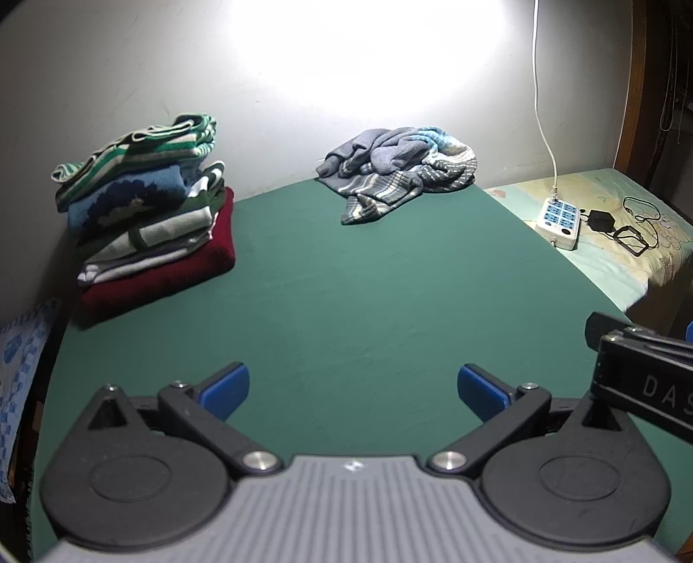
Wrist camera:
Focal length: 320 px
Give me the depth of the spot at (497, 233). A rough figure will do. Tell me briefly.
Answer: Roughly 44 cm.
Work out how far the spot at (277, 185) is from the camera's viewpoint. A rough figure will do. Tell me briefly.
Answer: It's 61 cm away.
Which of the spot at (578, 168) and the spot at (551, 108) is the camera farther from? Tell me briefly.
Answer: It would be the spot at (578, 168).
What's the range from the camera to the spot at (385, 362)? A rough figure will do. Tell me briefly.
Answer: Maybe 31 cm.
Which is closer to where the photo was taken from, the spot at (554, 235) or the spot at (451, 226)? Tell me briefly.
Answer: That would be the spot at (451, 226).
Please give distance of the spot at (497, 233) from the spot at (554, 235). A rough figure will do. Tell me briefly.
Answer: That's roughly 26 cm.
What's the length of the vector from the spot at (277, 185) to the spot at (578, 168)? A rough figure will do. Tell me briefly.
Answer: Around 99 cm.
